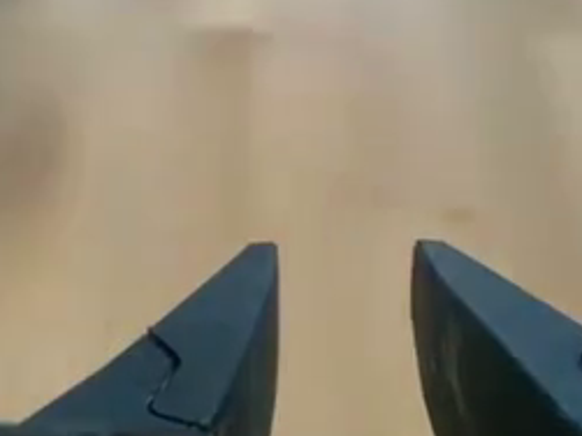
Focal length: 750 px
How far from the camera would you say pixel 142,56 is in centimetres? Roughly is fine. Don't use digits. forty centimetres
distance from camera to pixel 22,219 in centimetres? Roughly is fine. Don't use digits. thirty-five centimetres
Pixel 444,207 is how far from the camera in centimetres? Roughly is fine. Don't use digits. thirty-four centimetres
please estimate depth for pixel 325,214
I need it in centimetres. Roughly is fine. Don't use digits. thirty-four centimetres
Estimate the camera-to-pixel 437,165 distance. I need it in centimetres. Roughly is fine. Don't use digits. thirty-five centimetres
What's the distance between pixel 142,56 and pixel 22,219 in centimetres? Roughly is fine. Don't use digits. eleven centimetres
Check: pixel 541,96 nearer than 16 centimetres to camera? nope
